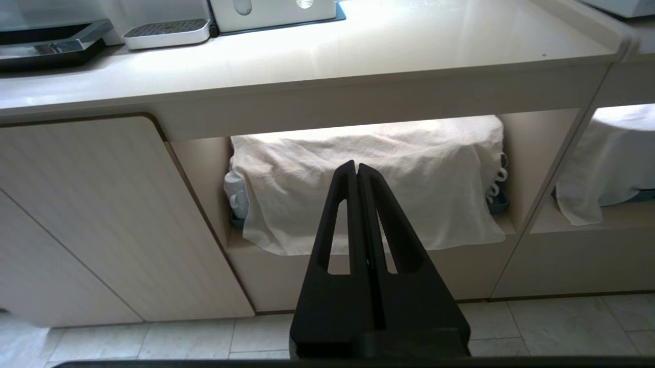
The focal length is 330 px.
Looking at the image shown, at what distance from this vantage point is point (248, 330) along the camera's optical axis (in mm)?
1173

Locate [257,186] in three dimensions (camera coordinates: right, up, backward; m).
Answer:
(-0.186, 0.005, -0.893)

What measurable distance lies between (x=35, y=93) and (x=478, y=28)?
0.872 m

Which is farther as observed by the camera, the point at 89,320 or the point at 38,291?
the point at 89,320

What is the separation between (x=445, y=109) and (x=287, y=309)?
0.879 m

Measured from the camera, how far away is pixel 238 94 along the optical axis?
0.578 m

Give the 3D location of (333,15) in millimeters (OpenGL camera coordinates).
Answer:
(16, 402, -767)

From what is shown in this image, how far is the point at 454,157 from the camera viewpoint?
2.753ft

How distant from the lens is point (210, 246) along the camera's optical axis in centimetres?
87.9

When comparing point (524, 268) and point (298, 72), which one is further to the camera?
point (524, 268)

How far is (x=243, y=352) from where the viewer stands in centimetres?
112.2

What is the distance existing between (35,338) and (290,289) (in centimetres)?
99.9

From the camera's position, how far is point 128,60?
70.7cm

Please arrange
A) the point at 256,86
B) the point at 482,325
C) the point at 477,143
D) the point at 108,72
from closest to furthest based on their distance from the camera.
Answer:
the point at 256,86
the point at 108,72
the point at 477,143
the point at 482,325

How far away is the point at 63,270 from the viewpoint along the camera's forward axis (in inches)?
37.52

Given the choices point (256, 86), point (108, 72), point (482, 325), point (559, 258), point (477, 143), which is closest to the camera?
point (256, 86)

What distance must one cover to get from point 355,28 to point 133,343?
1.264 metres

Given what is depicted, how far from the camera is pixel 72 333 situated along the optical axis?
4.021 ft

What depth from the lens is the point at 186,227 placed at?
2.693ft

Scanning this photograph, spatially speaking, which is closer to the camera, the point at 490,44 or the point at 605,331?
the point at 490,44

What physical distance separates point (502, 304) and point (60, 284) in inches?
57.01

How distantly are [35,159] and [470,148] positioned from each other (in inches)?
37.86

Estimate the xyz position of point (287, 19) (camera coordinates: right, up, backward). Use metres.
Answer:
(-0.090, 0.391, -0.761)
